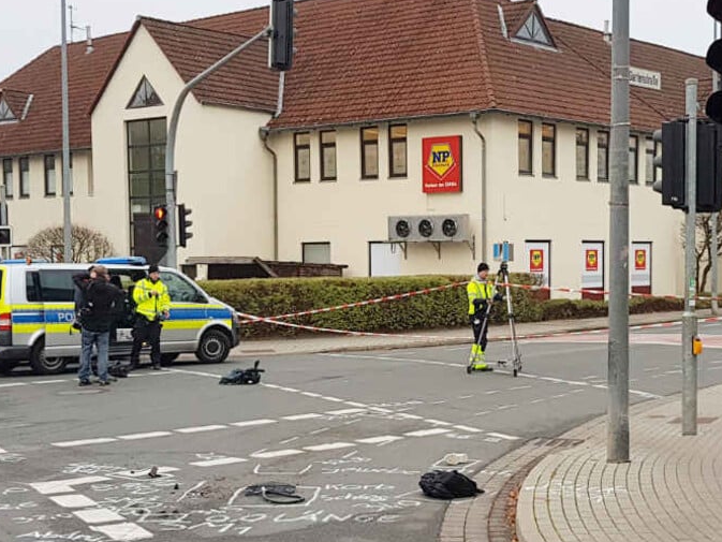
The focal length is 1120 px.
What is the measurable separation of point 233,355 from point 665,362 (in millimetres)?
8532

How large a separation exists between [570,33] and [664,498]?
35.0 metres

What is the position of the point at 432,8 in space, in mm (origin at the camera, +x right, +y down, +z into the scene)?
(2395, -8748, 37349)

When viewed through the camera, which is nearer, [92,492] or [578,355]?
[92,492]

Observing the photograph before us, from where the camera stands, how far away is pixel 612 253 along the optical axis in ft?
32.7

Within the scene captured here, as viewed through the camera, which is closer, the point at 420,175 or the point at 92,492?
the point at 92,492

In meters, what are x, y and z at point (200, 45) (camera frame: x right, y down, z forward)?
(-5.47, -7.66, 38.26)

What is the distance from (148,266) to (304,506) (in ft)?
39.8

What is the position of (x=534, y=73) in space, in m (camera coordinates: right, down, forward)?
(5.48, -6.22, 35.29)

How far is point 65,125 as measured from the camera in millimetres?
30160

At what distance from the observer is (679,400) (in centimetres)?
1461

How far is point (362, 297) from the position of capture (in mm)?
27776

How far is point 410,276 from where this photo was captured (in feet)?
97.8

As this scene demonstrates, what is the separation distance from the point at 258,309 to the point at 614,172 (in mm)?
17247

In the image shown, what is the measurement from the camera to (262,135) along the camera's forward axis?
3776cm

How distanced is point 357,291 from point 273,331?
2.52 meters

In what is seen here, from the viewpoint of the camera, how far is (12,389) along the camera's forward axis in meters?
17.0

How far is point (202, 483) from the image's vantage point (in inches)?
379

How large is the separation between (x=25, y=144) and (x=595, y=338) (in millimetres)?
26990

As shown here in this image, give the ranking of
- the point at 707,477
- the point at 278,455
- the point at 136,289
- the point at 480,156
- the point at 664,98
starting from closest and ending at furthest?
the point at 707,477, the point at 278,455, the point at 136,289, the point at 480,156, the point at 664,98

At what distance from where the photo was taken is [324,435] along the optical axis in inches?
482

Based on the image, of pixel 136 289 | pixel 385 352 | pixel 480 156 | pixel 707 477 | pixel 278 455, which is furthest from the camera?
pixel 480 156

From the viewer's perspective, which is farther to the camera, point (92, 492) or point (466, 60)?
point (466, 60)
